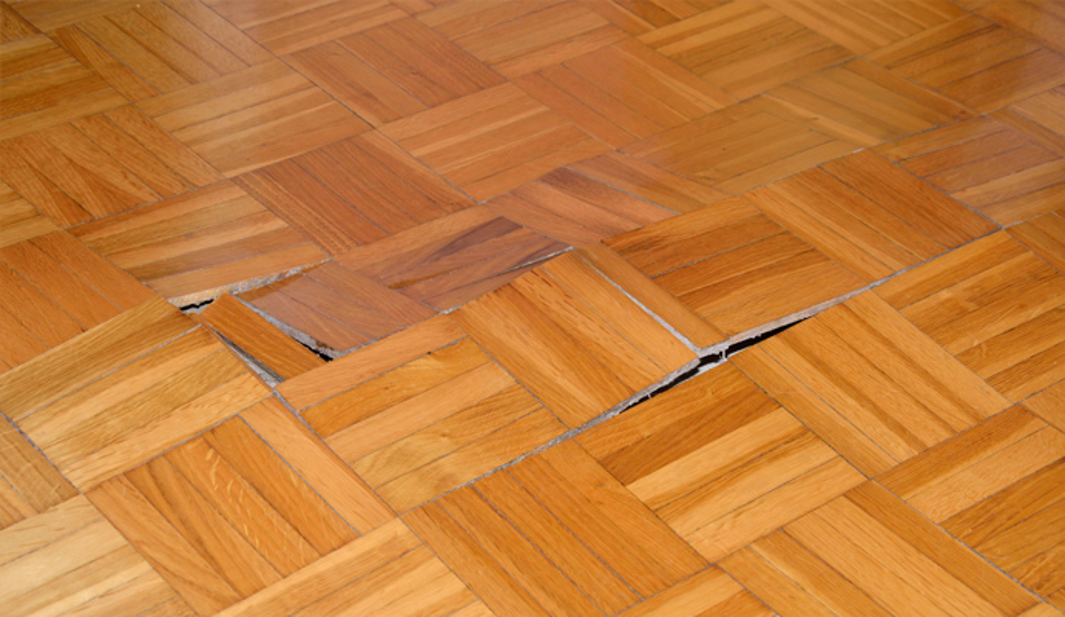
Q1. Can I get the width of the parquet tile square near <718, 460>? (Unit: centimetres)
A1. 11.3 cm

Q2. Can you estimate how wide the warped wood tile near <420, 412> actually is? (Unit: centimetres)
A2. 11.7 cm

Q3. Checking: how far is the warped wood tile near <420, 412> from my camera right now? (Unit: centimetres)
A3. 104.4 cm

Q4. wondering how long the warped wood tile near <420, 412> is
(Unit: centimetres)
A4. 17.7 cm

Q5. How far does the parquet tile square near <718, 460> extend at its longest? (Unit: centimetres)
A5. 17.0 cm

